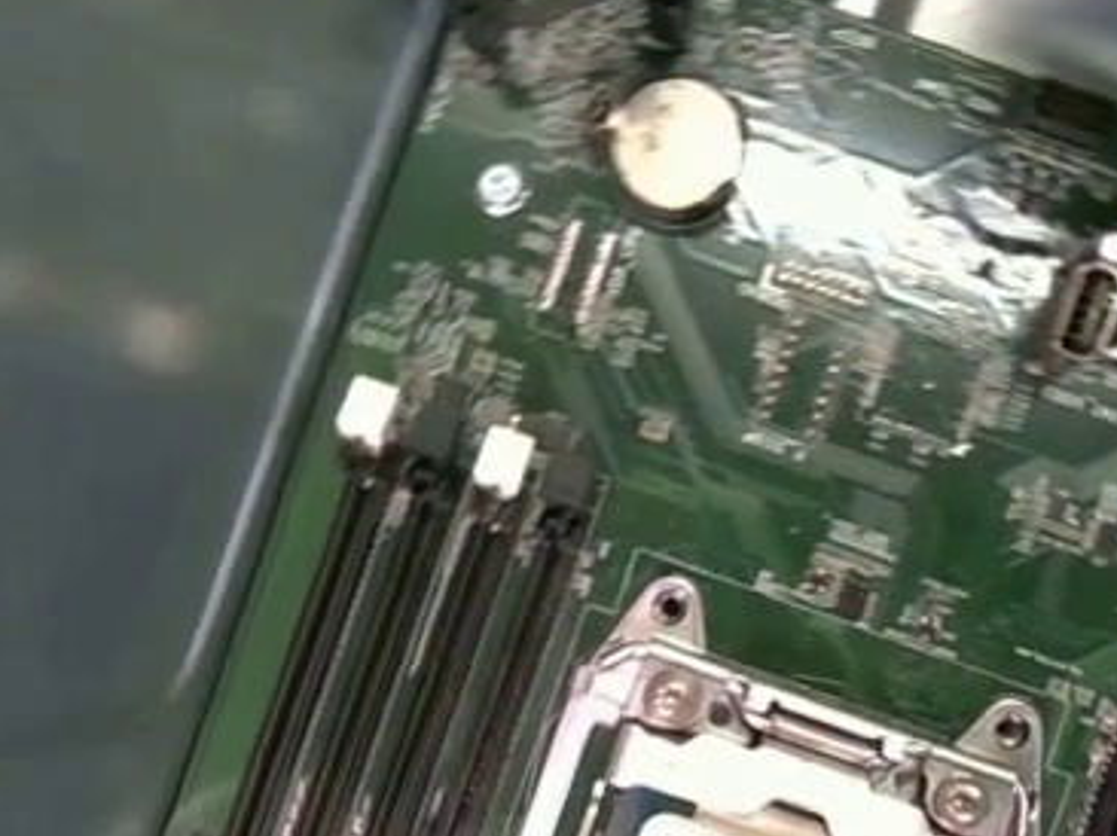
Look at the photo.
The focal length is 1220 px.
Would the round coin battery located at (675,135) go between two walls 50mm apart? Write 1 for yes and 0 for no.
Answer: 1
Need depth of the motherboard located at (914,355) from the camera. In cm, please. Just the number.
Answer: 18.7
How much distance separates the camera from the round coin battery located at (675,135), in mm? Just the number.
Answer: 181
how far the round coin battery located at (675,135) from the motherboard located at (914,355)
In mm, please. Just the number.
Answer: 49
